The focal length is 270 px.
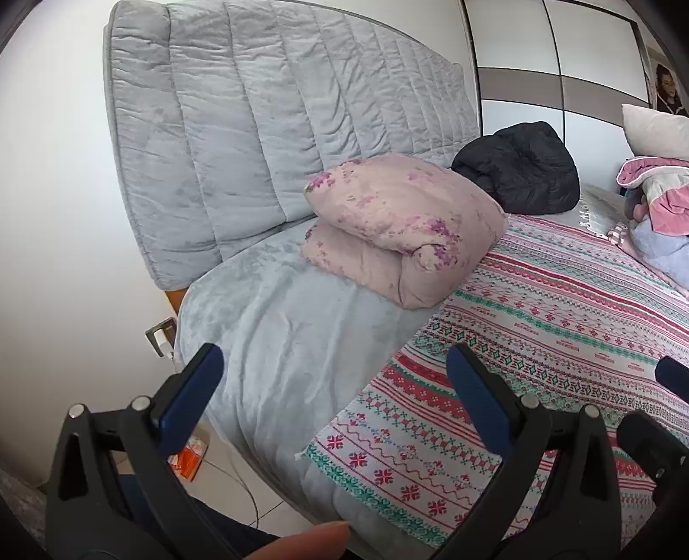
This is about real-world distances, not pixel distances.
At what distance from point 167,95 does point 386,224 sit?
0.40 metres

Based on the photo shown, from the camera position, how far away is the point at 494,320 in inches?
12.25

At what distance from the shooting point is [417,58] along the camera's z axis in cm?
78.7

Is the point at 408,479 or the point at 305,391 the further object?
the point at 305,391

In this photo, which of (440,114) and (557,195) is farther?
(440,114)

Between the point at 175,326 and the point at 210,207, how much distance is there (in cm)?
32.7

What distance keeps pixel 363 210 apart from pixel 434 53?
4.142ft

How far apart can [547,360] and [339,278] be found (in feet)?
1.08

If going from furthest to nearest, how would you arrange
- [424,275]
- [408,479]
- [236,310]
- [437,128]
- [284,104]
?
[437,128]
[284,104]
[236,310]
[424,275]
[408,479]

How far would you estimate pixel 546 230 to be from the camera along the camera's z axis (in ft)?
1.70

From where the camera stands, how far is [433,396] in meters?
0.24

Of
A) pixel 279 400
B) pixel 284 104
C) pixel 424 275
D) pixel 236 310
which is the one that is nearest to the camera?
pixel 279 400

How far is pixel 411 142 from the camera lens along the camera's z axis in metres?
0.77

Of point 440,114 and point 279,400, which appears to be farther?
point 440,114

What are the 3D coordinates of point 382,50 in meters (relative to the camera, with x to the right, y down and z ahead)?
(0.133, -0.746, 0.624)

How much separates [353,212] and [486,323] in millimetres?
221

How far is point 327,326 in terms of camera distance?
337 millimetres

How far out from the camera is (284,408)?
0.807 feet

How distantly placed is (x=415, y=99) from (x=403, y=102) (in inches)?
3.99

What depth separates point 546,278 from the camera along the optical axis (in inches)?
14.53

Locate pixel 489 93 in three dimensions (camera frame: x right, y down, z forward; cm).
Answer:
(125.3, -155.4, 158.8)

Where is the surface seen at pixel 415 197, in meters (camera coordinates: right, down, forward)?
(0.085, -0.098, 0.300)

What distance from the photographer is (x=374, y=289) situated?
38.2 cm
